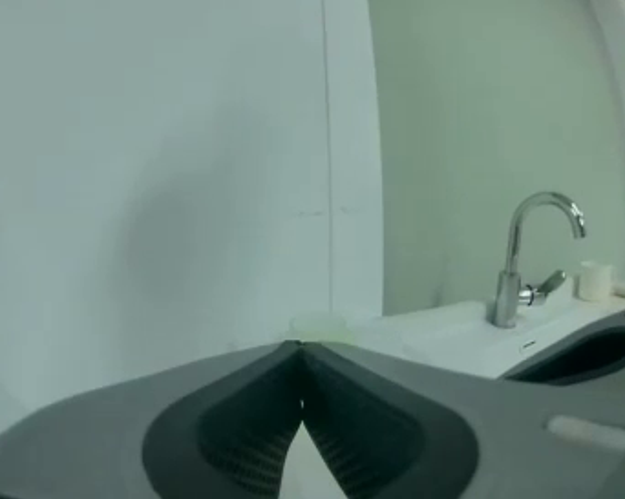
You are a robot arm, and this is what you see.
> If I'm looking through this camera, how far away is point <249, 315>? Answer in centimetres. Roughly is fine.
Depth: 45 cm.
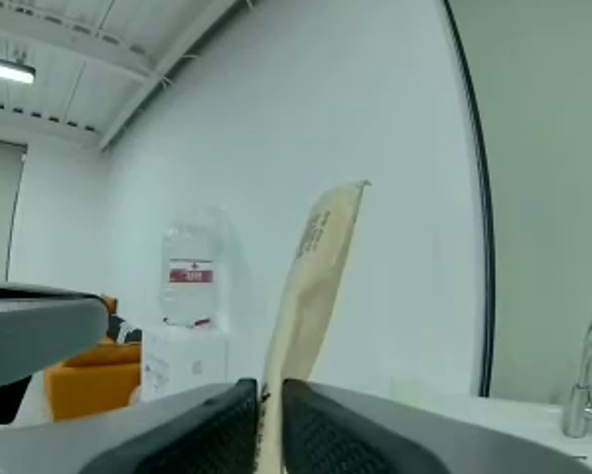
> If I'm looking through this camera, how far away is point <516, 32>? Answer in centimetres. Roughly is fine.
Depth: 83 cm.
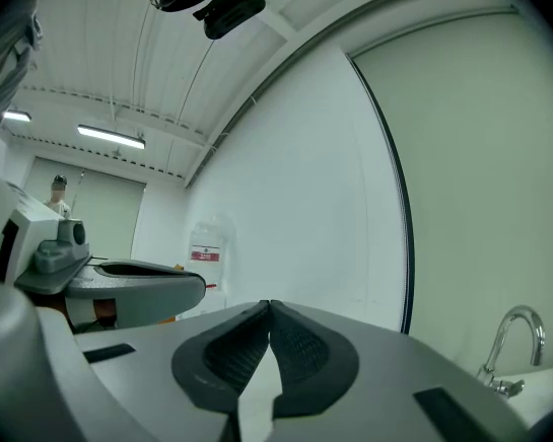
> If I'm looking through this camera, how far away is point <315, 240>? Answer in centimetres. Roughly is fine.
Depth: 58 cm.
